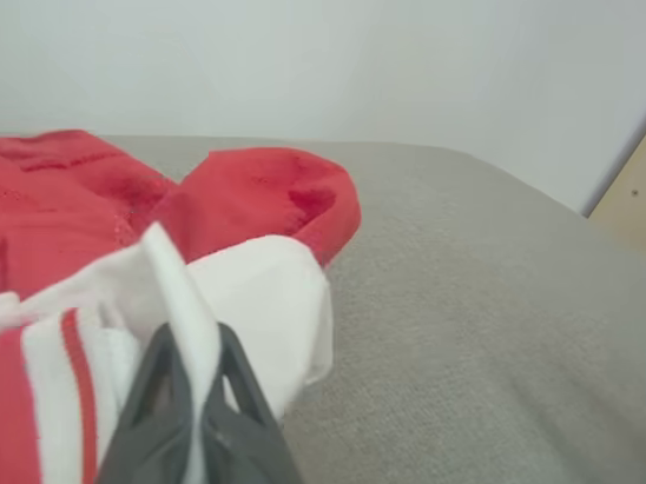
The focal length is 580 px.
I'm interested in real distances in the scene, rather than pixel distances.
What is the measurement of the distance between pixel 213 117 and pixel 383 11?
0.26 meters

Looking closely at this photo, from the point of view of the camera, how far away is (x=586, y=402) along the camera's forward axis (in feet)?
1.20

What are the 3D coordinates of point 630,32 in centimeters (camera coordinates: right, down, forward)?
(49.0, -33.8, 112.1)

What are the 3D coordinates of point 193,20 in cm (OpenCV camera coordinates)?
(-14.0, -24.2, 63.6)

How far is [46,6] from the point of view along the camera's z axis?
0.53 meters

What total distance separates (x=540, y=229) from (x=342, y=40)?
0.34 meters

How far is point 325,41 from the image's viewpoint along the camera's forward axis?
76.7 centimetres

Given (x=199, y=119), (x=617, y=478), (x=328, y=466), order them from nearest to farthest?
(x=328, y=466) → (x=617, y=478) → (x=199, y=119)

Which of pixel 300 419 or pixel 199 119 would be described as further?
pixel 199 119

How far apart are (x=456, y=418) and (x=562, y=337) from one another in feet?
0.51

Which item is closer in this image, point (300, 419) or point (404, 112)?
point (300, 419)

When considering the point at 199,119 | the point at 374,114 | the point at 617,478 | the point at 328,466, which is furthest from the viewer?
the point at 374,114

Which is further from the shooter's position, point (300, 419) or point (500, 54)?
point (500, 54)

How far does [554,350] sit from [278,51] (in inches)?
19.17

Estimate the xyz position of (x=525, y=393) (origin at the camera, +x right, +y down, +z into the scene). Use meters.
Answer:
(0.111, 0.086, 0.344)

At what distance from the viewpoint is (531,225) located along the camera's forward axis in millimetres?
624

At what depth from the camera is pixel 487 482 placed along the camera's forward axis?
270mm

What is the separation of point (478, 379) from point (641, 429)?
10.9cm

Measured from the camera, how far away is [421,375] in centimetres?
31.5

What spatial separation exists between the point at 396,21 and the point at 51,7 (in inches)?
17.95

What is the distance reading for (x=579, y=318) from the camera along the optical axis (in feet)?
1.51

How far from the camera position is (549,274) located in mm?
513

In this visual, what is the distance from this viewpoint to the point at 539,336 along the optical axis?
0.41 m
